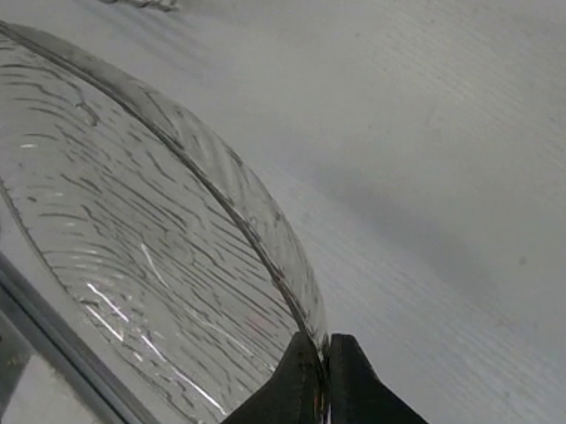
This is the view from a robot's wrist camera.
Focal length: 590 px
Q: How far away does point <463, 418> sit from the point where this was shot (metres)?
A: 0.335m
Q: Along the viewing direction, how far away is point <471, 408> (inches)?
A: 13.1in
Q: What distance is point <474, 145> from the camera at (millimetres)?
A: 340mm
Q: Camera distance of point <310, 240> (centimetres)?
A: 39.3cm
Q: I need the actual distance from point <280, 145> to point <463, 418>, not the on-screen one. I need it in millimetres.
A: 214mm
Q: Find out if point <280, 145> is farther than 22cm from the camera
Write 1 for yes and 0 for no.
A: 1
